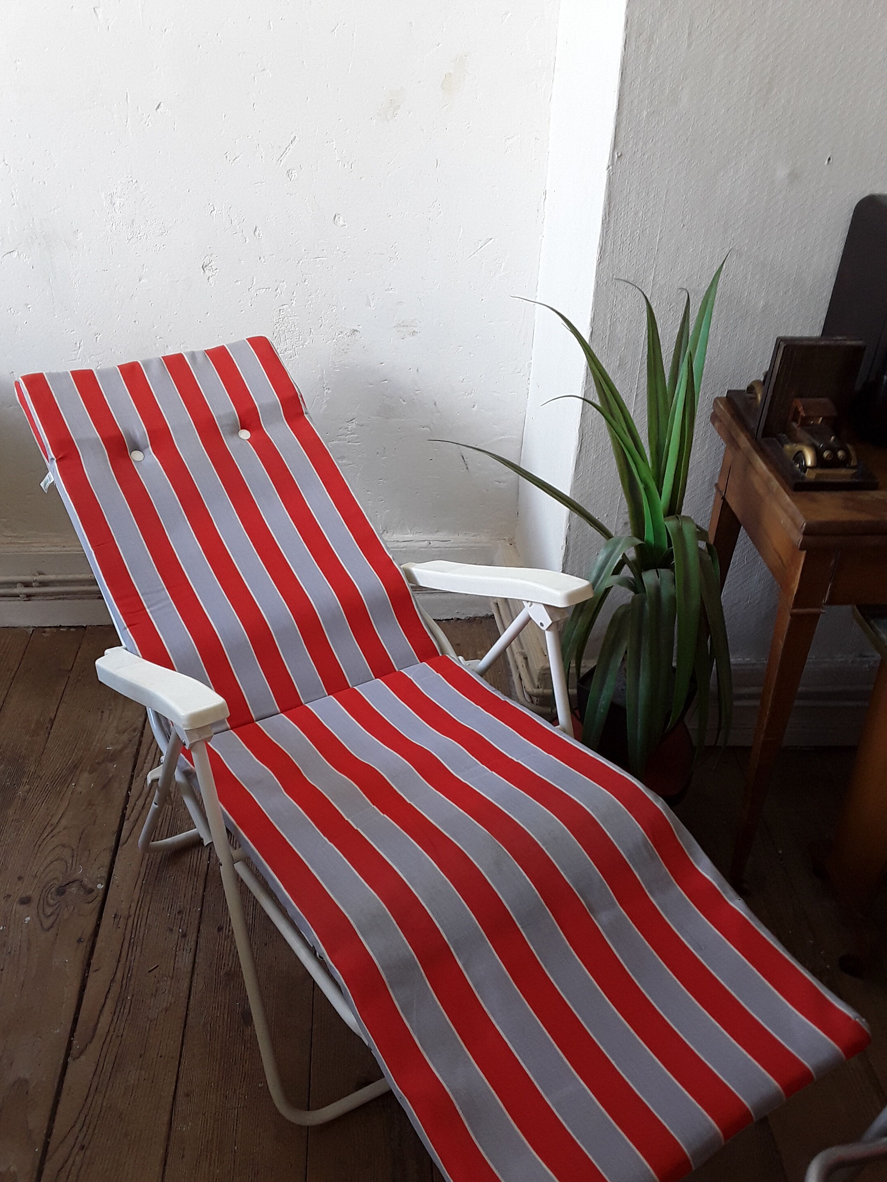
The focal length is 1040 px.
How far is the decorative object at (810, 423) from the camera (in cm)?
147.1
